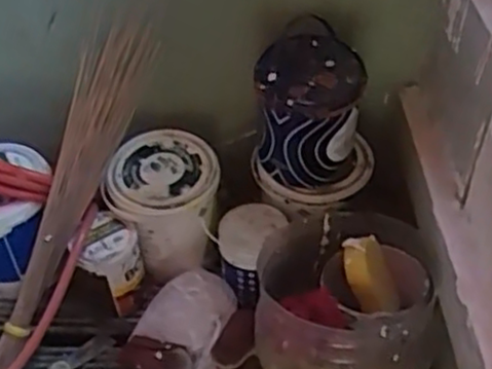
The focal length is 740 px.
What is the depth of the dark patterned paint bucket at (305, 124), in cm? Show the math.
Opposite edges: (306, 14), (319, 208)
Real size: about 28.8 cm
Apparent size = sqrt((319 - 306)^2 + (208 - 14)^2) = 194 px
Distance = focal length * real size / apparent size = 740 * 28.8 / 194 = 109.9 cm
